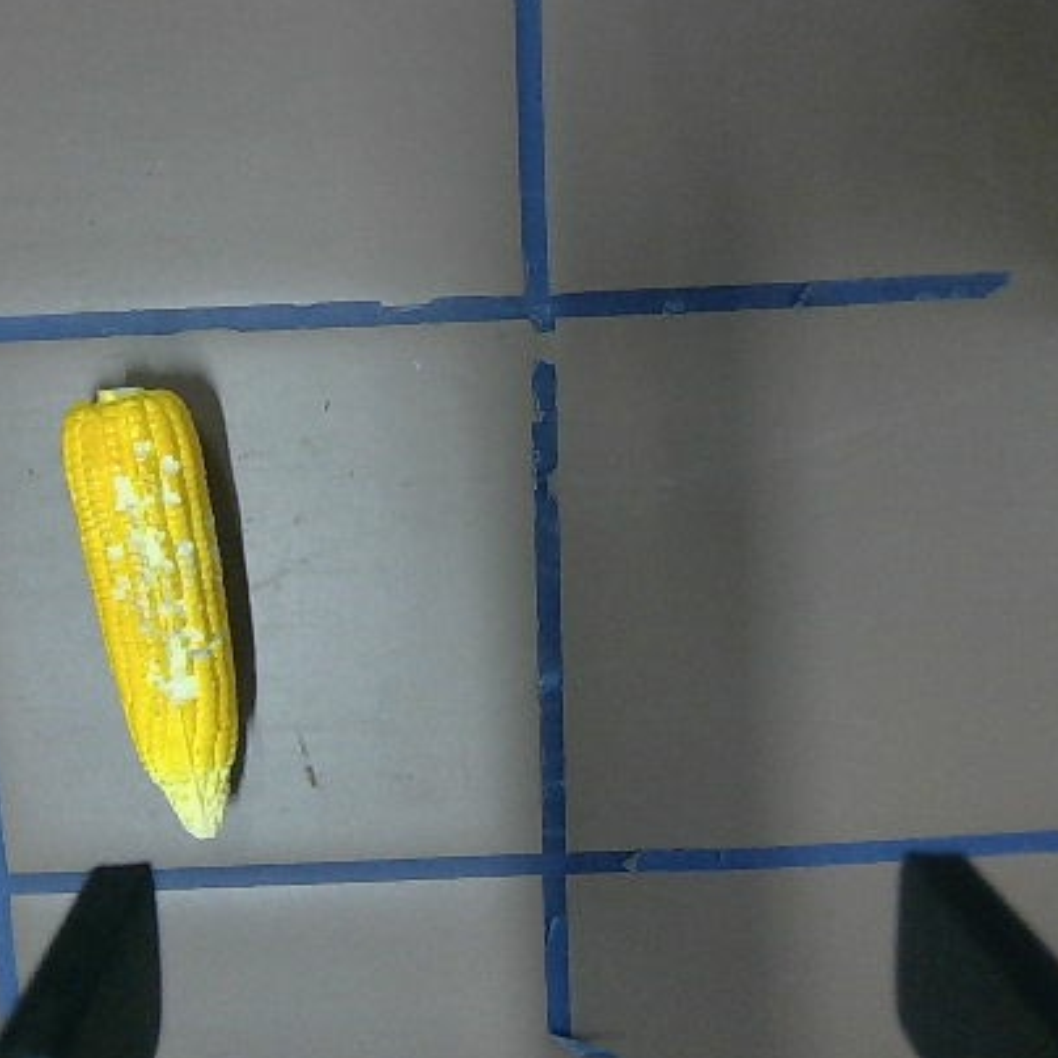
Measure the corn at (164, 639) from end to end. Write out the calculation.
True size ≈ 18.6 cm
Opposite edges: (120, 390), (200, 836)
Size in pixels = √((200 - 120)² + (836 - 390)²) = 453 px
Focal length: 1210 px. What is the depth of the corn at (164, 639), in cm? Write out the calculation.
Distance = focal length · true size / size in pixels = 1210 · 18.6 / 453 = 49.7 cm
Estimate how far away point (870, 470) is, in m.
0.490
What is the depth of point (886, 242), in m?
0.474
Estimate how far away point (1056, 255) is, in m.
0.474
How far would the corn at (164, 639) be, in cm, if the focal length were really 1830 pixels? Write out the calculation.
Distance = focal length · true size / size in pixels = 1830 · 18.6 / 453 = 75.1 cm
